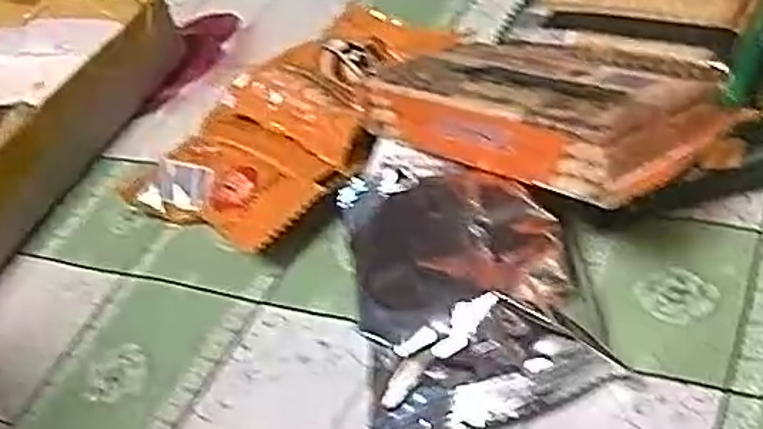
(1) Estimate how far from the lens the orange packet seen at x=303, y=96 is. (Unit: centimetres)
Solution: 30.9 cm
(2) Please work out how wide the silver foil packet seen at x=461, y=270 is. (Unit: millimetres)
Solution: 56 mm
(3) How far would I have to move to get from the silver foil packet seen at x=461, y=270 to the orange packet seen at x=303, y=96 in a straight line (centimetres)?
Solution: 11.4 cm
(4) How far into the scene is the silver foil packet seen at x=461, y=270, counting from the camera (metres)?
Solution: 0.229 m
